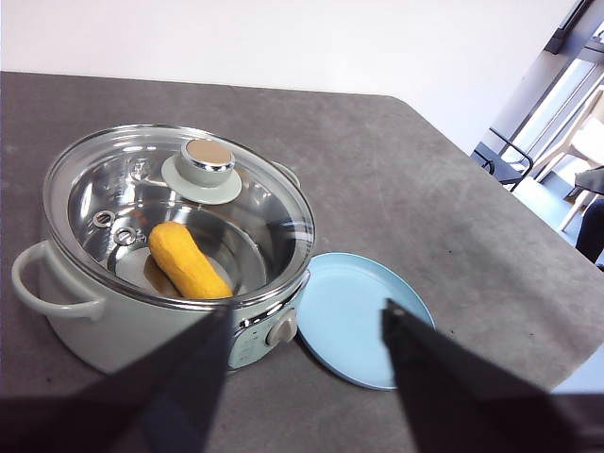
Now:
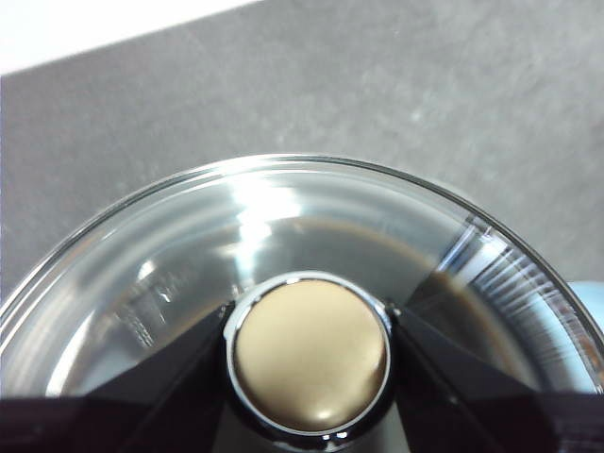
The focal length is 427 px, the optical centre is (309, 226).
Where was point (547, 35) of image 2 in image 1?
[384, 152]
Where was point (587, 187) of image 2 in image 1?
[380, 225]
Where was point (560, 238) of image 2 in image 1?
[356, 242]
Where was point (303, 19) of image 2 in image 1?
[237, 102]
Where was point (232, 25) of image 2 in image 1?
[190, 91]
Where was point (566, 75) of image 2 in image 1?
[387, 173]
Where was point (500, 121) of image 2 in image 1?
[341, 183]
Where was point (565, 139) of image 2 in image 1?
[376, 201]
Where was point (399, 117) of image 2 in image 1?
[283, 165]
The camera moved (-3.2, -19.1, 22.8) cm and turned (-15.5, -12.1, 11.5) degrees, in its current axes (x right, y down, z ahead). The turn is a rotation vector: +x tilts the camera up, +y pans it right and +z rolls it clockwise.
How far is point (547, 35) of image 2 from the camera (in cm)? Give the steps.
Same point in image 1: (384, 152)
Lens distortion: small
Corrected for the turn = (384, 152) rotated by (15.5, 12.1, -11.5) degrees = (462, -11)
Disparity in x = 462 - 547 = -85 px
Pixels from centre = 462 - 309 = 153 px
Depth = (focal length * move right - pixels from centre * move ahead) / disparity = (427 * (-3.2) - 153 * 22.8) / (-85) = (-1366.4 - 3488.4) / (-85) = -4854.8 / (-85) = 57.1 cm
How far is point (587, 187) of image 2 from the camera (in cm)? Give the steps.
Same point in image 1: (380, 225)
Lens distortion: small
Corrected for the turn = (380, 225) rotated by (15.5, 12.1, -11.5) degrees = (469, 77)
Disparity in x = 469 - 587 = -118 px
Pixels from centre = 469 - 309 = 160 px
Depth = (focal length * move right - pixels from centre * move ahead) / disparity = (427 * (-3.2) - 160 * 22.8) / (-118) = (-1366.4 - 3648) / (-118) = -5014.4 / (-118) = 42.5 cm
